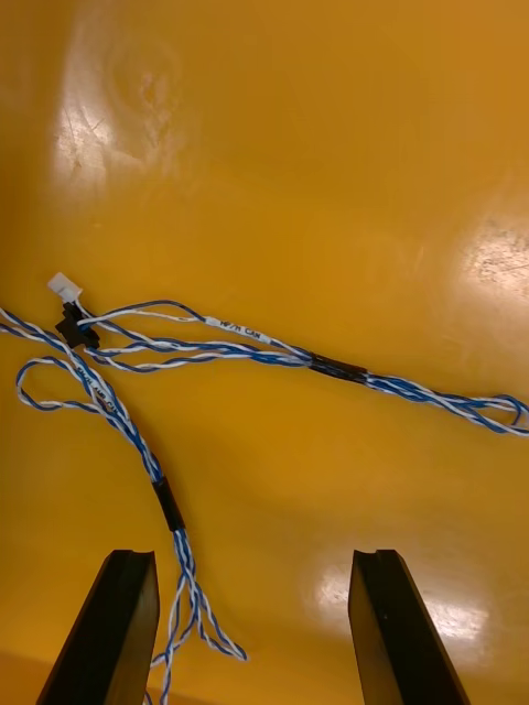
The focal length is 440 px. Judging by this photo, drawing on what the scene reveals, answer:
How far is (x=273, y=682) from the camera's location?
0.17 metres

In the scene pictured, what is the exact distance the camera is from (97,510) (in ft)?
0.50

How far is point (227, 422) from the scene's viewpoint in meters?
0.14

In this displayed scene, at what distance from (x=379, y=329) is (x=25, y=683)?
0.18 m

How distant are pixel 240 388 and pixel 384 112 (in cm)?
8.9

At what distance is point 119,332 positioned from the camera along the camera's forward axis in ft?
0.44

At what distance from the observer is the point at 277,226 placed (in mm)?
126

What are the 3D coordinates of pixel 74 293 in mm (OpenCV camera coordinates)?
(-53, -17, 128)

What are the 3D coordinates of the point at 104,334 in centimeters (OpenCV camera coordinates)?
(-4.6, -0.5, 13.3)

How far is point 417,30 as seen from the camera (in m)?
0.11

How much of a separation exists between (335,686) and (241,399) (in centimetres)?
12.7

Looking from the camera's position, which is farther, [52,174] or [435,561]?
[435,561]

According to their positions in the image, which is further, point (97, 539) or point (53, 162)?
point (97, 539)

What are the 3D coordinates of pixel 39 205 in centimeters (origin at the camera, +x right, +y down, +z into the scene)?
(-6.3, -4.3, 12.6)

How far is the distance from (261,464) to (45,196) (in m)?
0.11

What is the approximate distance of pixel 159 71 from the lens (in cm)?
11.7

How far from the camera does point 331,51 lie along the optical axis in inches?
4.55

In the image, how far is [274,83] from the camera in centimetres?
11.7

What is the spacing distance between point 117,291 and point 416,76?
103 mm

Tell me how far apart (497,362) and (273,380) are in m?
0.07
